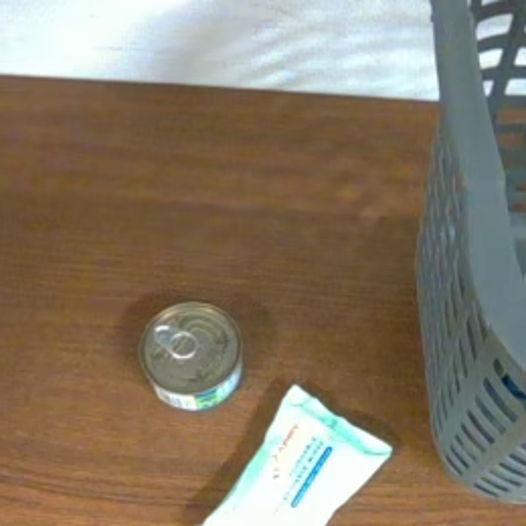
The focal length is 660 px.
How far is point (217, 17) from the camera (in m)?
0.59
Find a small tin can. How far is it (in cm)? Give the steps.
Location: (191, 344)
Edge pixels: (191, 302), (191, 409)
Span in the image = 409 - 302 = 107 px
True span ~ 8.1 cm
Depth = focal length * true span / span in the image = 660 * 8.1 / 107 = 50.0 cm
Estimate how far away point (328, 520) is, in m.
0.46
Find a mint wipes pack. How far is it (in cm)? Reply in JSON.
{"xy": [316, 460], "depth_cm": 44.9}
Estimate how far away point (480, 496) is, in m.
0.47
